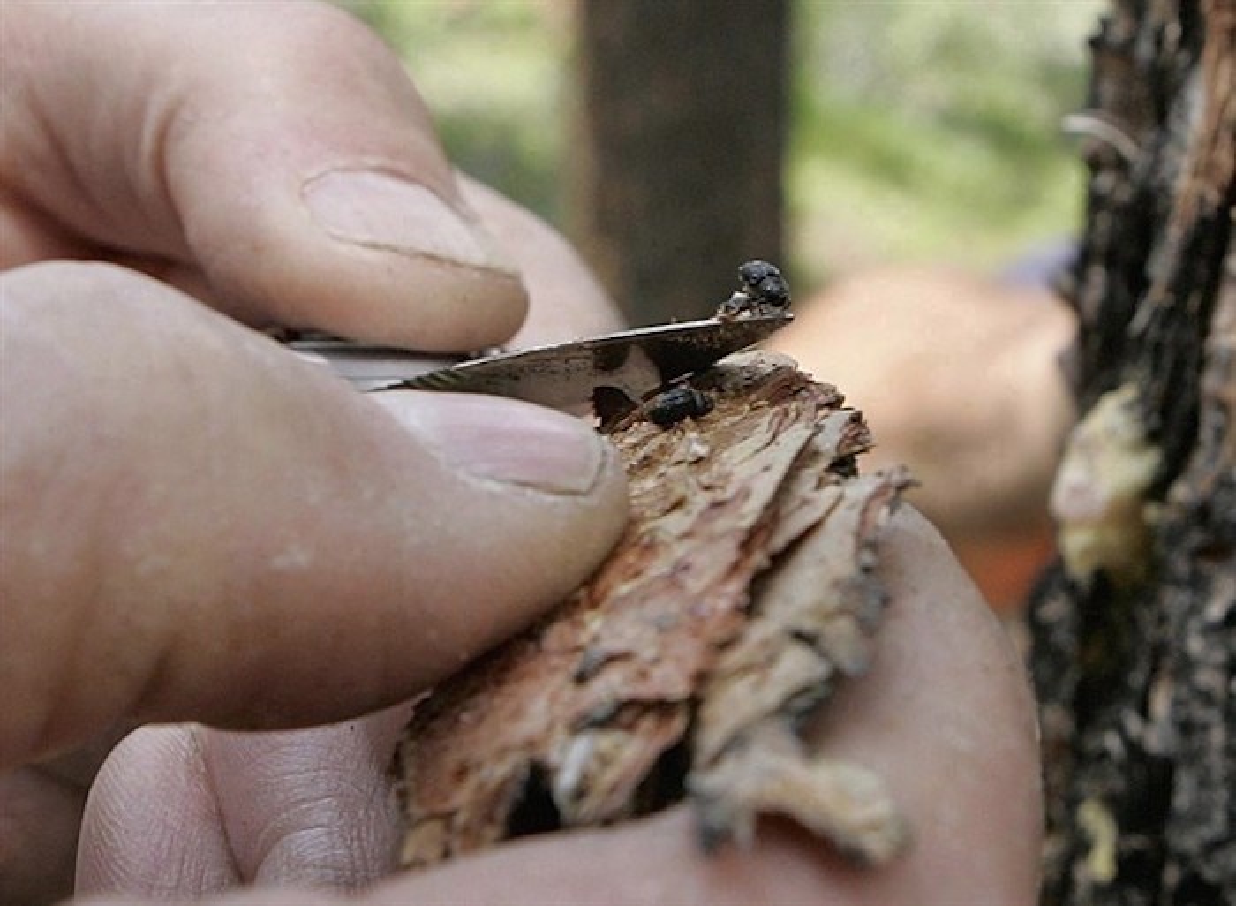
The camera depth at the brown bark flake is 0.15 m.
The brown bark flake @ (684, 645) and the knife @ (553, 362) sit about 0.04 m from each other.
